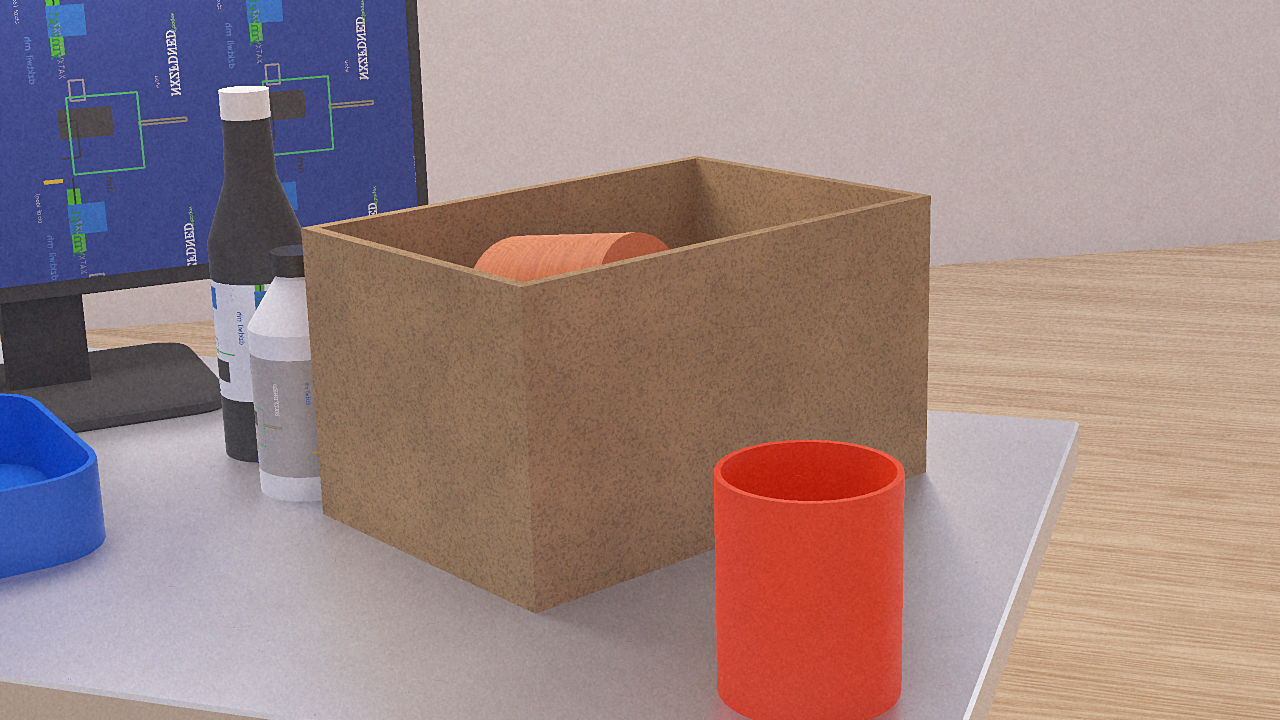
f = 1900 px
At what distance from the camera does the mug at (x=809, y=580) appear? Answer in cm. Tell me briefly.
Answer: The mug at (x=809, y=580) sits 81.3 cm from the camera.
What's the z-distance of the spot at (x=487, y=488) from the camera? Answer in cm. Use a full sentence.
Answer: Along the camera's viewing axis, the spot at (x=487, y=488) is 97.0 cm out.
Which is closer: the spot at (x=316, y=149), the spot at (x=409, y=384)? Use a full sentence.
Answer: Between the spot at (x=316, y=149) and the spot at (x=409, y=384), the one more in the foreground is the spot at (x=409, y=384).
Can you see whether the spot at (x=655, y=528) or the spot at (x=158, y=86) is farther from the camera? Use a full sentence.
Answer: When the spot at (x=655, y=528) and the spot at (x=158, y=86) are compared by camera distance, the farther is the spot at (x=158, y=86).
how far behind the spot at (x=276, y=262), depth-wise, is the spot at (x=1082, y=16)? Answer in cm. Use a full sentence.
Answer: The offset in depth of the spot at (x=1082, y=16) relative to the spot at (x=276, y=262) is 309.3 cm.
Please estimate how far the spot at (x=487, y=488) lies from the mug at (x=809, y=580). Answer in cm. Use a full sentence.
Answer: The straight-line distance between the spot at (x=487, y=488) and the mug at (x=809, y=580) is 21.9 cm.
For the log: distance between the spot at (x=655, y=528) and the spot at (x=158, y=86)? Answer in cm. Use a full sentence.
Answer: The distance from the spot at (x=655, y=528) to the spot at (x=158, y=86) is 53.5 cm.
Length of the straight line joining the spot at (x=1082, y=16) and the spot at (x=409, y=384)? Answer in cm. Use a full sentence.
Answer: The distance of the spot at (x=1082, y=16) from the spot at (x=409, y=384) is about 346.4 cm.
